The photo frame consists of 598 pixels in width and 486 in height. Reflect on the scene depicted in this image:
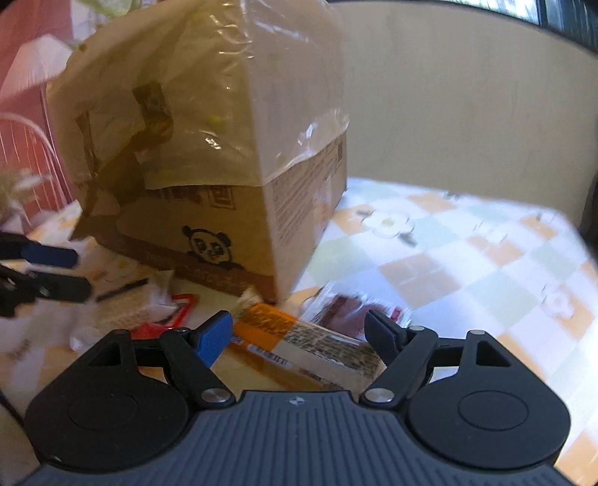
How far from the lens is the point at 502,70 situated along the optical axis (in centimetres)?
74.6

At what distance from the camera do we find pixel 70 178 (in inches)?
9.75

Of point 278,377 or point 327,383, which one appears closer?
point 327,383

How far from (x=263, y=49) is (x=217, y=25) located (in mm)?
27

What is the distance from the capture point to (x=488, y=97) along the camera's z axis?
84.0cm

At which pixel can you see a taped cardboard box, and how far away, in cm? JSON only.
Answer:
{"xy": [209, 157], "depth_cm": 14.3}

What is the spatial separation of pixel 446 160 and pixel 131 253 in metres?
1.22

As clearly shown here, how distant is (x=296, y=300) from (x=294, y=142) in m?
0.12

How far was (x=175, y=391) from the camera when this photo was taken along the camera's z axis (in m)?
0.05

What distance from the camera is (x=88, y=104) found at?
0.16 m

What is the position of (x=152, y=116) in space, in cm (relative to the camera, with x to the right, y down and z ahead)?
(-8.9, -8.0, 14.2)

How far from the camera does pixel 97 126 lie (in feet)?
0.55

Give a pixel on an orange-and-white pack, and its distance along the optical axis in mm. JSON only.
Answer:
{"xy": [310, 340], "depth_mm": 146}

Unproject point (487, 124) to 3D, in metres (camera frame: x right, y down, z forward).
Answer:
(0.819, -0.526, 0.904)

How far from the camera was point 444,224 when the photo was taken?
0.28m

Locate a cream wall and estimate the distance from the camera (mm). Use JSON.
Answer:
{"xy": [467, 112], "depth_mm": 912}

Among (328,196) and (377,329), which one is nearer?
(377,329)

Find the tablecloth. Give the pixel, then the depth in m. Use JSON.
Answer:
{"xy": [467, 254], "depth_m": 0.234}

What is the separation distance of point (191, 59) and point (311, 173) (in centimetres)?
13.0

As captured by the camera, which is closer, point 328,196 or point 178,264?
point 178,264

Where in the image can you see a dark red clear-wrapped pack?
[348, 314]

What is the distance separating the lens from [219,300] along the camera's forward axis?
0.22 m
